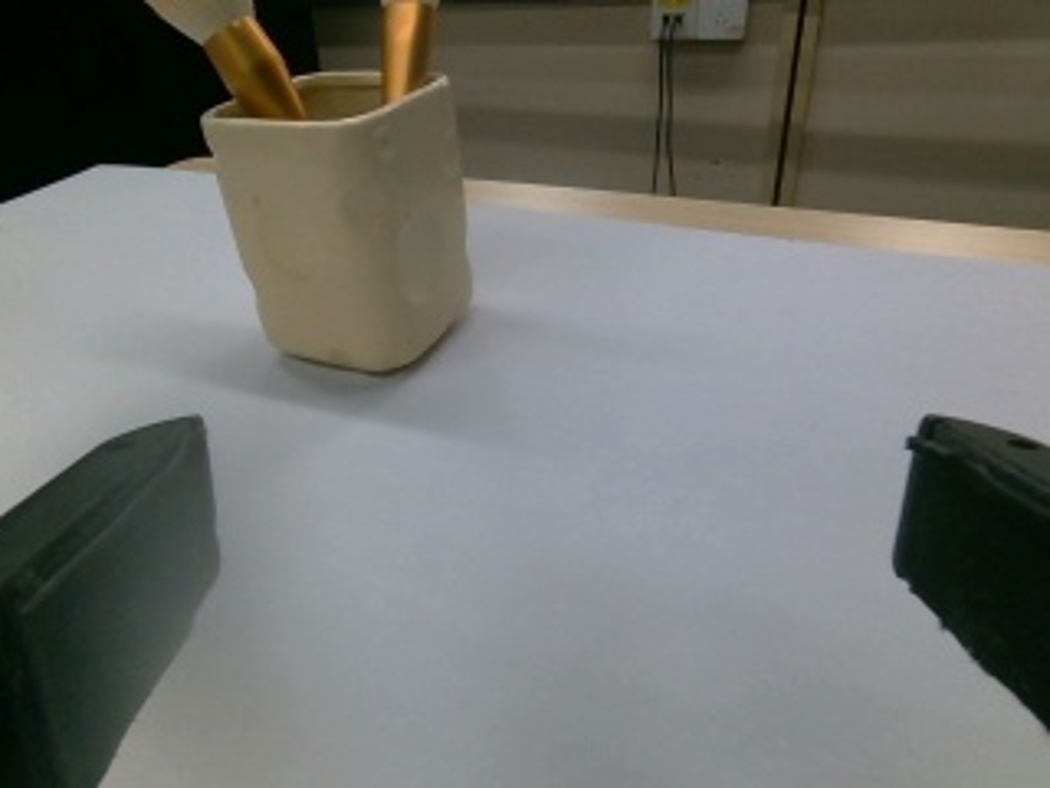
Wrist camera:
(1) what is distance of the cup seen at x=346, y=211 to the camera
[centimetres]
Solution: 26.2 centimetres
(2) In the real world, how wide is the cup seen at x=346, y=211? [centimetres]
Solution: 9.9 centimetres
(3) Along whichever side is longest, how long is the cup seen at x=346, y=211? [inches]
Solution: 5.5 inches
